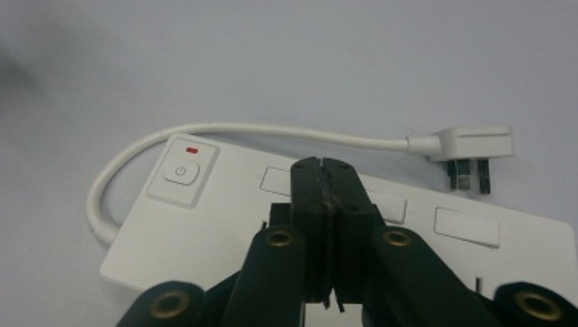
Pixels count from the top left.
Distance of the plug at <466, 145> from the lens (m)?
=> Roughly 0.172 m.
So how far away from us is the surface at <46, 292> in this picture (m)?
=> The depth is 0.176 m.
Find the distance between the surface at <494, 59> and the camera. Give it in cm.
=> Somewhere near 24.3 cm.
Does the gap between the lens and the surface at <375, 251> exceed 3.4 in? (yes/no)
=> No.
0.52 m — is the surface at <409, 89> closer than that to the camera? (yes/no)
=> Yes.
